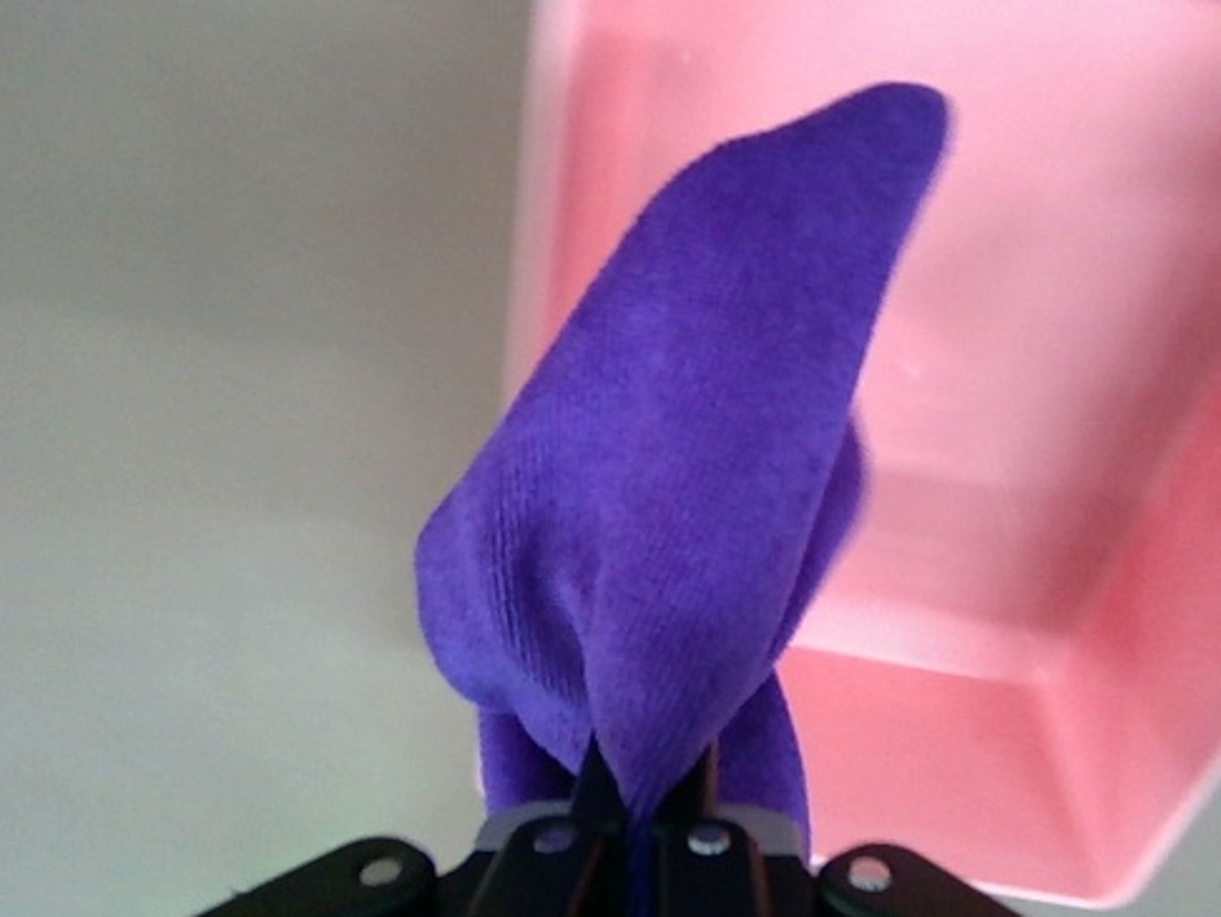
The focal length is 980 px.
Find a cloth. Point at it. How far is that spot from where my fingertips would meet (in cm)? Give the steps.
Where the fingertips would meet: pixel (660, 767), depth ≈ 16.4 cm
Cloth: pixel (626, 558), depth ≈ 15.0 cm
Forward = object depth − fingertip depth = 15.0 − 16.4 = -1.4 cm
Right of the fingertips ≈ -0.4 cm
Down from the fingertips ≈ -3.7 cm
Distance = √(forward² + right² + down²) = √((-1.4)² + (-0.4)² + (-3.7)²) = 4.0 cm
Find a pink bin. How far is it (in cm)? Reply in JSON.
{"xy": [1202, 322], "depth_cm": 34.2}
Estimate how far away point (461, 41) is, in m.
0.307
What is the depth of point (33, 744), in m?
0.509
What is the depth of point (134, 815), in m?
0.540
